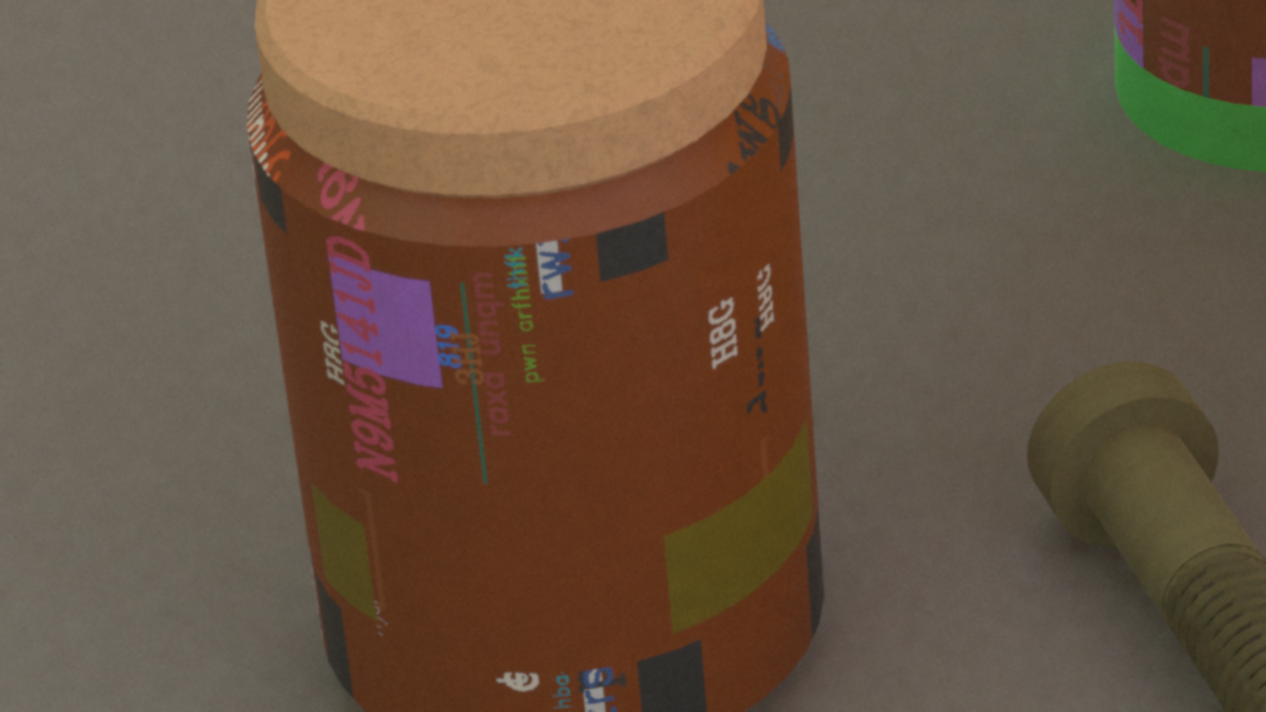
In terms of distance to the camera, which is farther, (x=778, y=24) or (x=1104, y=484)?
(x=778, y=24)

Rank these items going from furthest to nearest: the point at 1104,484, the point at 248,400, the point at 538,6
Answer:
the point at 248,400, the point at 1104,484, the point at 538,6

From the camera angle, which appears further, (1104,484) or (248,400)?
(248,400)

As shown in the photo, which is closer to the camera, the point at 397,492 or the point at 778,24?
the point at 397,492

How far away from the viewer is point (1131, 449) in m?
0.780

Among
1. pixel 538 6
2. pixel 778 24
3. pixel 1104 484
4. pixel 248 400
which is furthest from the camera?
pixel 778 24

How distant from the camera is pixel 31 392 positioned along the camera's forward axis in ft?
2.826

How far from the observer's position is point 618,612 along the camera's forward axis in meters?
0.736

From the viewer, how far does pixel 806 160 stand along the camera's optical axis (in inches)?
35.66

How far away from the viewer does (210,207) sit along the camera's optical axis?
0.908 m

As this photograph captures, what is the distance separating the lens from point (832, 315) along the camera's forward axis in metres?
0.862

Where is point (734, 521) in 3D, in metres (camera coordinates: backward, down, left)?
(-0.738, 0.027, -0.016)

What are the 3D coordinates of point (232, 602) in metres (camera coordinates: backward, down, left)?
(-0.804, 0.043, 0.070)

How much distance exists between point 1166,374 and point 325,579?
0.150 m

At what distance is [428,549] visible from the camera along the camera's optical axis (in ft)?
2.402

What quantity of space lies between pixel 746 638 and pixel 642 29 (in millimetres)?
110

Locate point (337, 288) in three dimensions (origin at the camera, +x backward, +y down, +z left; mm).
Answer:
(-711, -10, 46)

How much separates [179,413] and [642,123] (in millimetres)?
188

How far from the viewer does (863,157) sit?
0.905 metres

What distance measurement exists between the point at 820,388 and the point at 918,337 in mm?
23

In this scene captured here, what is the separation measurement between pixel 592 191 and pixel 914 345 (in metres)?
0.169

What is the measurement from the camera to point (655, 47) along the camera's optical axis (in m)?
0.698
